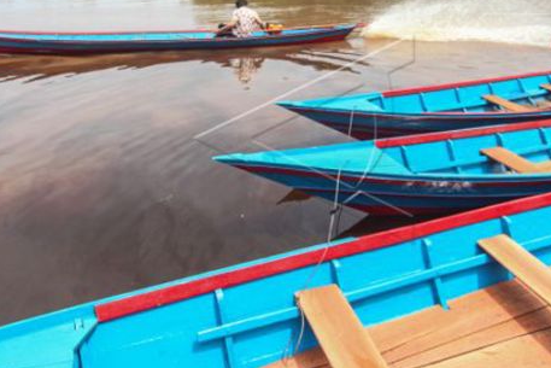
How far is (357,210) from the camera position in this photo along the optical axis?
6359 mm

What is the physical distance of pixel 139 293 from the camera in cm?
321

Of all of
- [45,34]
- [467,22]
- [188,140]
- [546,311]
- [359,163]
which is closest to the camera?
[546,311]

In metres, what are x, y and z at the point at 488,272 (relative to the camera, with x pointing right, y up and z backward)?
(1.79, -0.73, -3.94)

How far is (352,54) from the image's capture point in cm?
1502

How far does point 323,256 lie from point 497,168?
3.67 meters

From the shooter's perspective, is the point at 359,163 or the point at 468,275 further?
the point at 359,163

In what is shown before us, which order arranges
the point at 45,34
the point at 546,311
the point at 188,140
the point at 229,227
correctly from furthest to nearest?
the point at 45,34 > the point at 188,140 > the point at 229,227 > the point at 546,311

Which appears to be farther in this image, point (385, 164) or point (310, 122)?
point (310, 122)

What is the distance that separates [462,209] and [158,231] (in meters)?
3.80

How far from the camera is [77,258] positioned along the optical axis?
575 centimetres

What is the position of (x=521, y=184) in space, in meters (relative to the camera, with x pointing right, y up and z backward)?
(2.81, 0.00, -5.29)

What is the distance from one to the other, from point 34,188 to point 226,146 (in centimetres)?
298

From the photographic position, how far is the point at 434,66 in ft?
43.0

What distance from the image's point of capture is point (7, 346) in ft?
9.78

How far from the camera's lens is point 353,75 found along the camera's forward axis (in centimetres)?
1259

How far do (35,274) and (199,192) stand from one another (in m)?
2.31

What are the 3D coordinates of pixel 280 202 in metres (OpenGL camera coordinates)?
(0.08, -0.25, -6.77)

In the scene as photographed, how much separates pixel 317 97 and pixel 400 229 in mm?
7668

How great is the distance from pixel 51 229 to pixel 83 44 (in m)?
9.58

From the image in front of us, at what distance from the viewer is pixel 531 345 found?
3.42m

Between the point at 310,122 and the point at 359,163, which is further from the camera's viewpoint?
the point at 310,122

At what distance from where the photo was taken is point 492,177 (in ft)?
16.9
